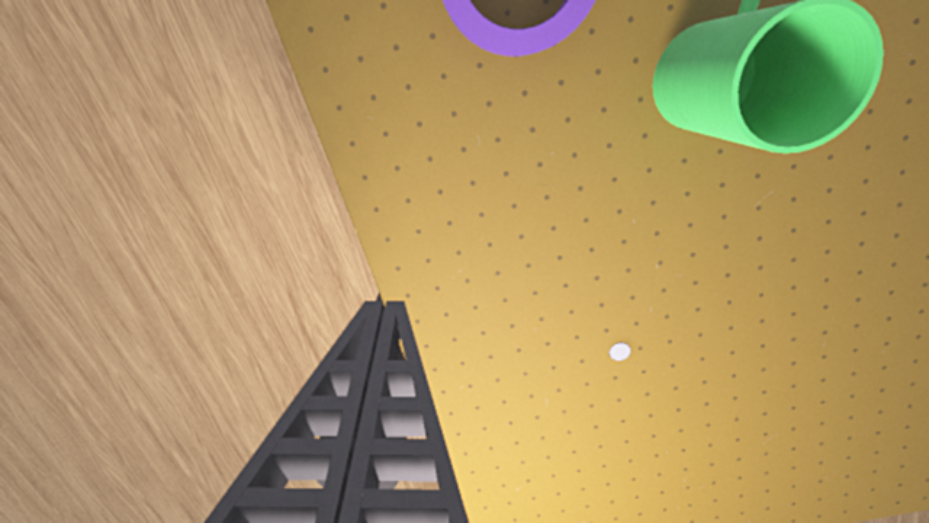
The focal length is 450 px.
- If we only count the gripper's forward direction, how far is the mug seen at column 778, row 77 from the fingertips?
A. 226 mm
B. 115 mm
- A
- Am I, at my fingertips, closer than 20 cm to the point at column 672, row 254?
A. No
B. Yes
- A
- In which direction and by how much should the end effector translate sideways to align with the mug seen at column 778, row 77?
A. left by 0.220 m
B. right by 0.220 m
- B
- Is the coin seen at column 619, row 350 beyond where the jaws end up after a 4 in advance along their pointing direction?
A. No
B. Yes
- B
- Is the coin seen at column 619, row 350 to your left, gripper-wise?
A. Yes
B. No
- B
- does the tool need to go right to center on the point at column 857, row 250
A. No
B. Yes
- B
